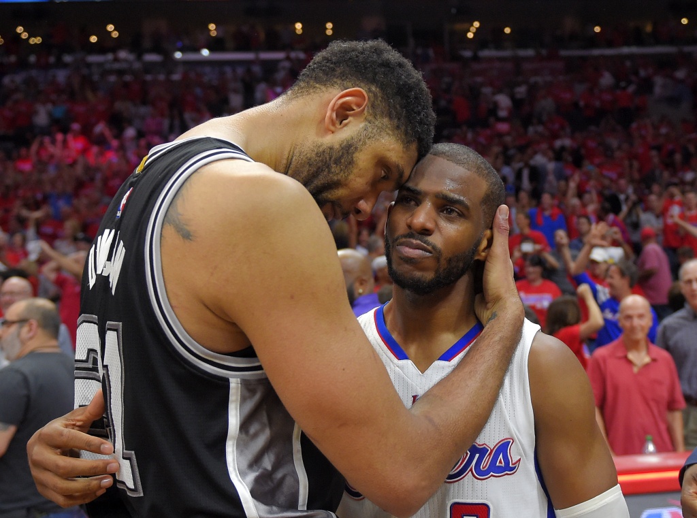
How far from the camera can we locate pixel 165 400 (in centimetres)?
129

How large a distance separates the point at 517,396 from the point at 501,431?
0.10 metres

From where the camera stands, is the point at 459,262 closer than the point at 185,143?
No

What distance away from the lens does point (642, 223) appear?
955cm

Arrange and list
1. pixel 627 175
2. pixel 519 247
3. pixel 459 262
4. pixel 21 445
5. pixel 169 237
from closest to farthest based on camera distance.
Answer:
pixel 169 237 → pixel 459 262 → pixel 21 445 → pixel 519 247 → pixel 627 175

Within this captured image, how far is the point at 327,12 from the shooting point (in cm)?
1836

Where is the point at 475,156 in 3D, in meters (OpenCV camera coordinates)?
(0.35, -0.28, 1.93)

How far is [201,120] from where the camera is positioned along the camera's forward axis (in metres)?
14.6

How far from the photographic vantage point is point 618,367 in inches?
180

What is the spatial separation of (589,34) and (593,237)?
13.8 meters

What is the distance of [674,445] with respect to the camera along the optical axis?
14.8 ft

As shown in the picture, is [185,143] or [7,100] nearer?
[185,143]

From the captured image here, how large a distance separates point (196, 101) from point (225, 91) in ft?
2.35

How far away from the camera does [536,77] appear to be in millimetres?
16875

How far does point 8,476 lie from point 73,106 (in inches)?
490

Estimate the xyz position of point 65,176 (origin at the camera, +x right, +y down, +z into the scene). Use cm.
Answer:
(-447, -130, 1112)

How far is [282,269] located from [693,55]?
61.6 feet

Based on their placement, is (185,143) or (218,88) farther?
(218,88)

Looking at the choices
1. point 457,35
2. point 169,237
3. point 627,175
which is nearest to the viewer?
point 169,237

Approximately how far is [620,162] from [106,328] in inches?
505

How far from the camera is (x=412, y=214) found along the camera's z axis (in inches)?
73.2

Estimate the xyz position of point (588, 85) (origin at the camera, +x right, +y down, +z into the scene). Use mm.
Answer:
(5583, -4039, 16391)

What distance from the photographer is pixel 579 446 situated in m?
1.70
